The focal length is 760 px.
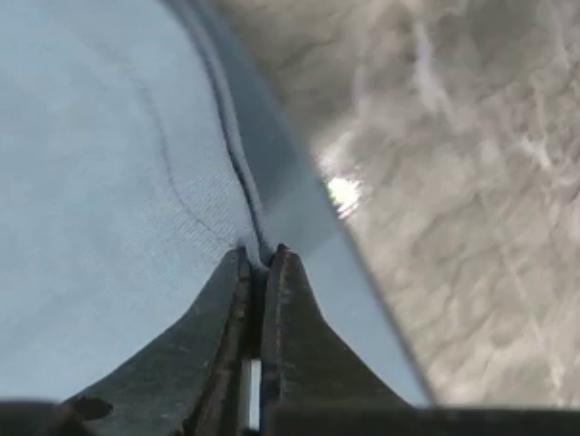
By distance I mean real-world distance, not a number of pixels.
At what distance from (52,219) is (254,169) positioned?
5.6 cm

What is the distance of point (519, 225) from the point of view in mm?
188

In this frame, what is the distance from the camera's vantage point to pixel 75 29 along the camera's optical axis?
171 millimetres

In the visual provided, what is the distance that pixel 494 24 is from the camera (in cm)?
16.6

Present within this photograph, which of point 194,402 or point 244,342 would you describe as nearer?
point 194,402

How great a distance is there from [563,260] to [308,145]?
7.1 centimetres

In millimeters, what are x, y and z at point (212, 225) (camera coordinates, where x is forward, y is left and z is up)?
(191, 20, -2)

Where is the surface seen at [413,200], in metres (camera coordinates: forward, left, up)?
(0.188, -0.031, 0.004)

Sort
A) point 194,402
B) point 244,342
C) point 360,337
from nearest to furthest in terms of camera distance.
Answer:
point 194,402, point 244,342, point 360,337

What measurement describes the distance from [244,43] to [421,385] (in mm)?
107

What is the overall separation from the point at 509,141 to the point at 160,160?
0.276 ft

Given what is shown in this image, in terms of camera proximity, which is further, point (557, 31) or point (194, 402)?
point (557, 31)

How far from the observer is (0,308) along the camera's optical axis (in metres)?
0.21

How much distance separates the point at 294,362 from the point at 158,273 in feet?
0.38

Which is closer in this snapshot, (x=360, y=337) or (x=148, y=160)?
(x=148, y=160)

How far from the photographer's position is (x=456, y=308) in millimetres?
201

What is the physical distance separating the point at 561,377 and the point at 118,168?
13.1cm

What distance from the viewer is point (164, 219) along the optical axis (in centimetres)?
19.2

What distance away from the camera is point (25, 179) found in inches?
7.54

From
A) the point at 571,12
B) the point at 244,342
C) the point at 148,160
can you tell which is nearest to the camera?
the point at 244,342

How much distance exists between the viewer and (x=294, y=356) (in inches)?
3.65

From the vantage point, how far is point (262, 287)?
0.12m

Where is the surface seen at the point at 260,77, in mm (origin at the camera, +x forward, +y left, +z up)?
(176, 7, 33)
